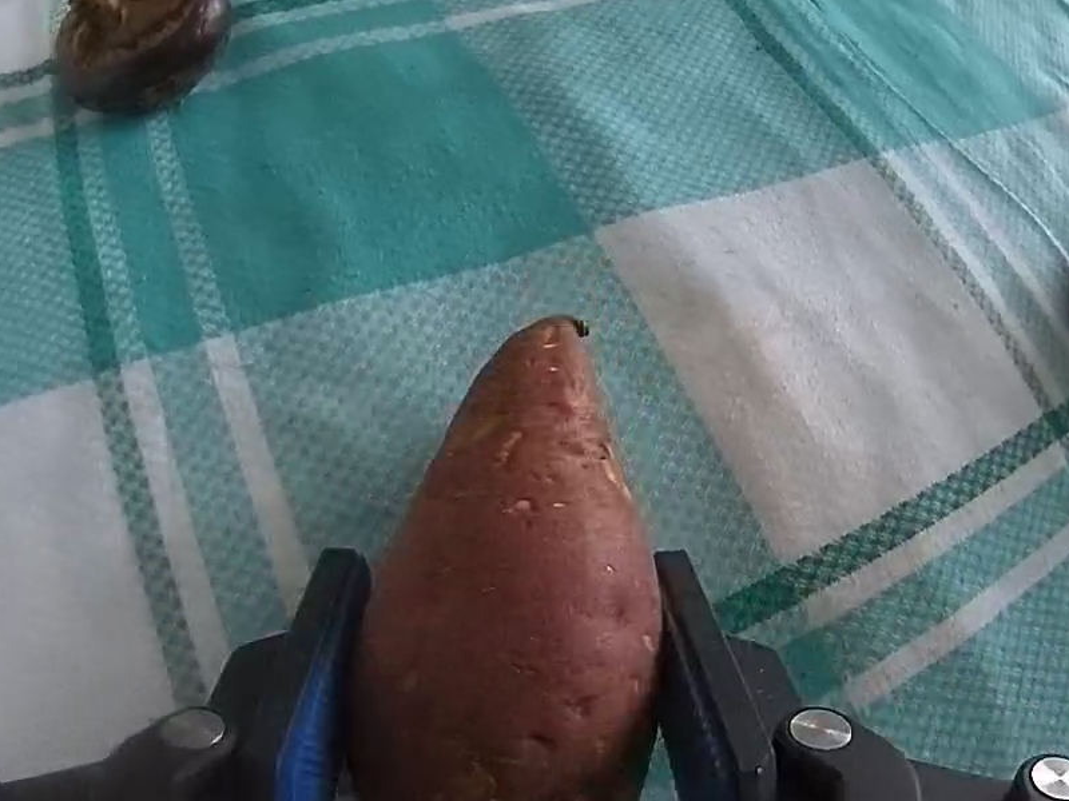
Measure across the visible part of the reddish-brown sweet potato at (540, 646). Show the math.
Physical size ~ 3.6 cm
Edge pixels: (365, 610), (659, 672)
Size in pixels = sqrt((659 - 365)**2 + (672 - 610)**2) = 300 px
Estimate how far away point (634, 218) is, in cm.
16.6
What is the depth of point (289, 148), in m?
0.168
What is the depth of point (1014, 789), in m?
0.064
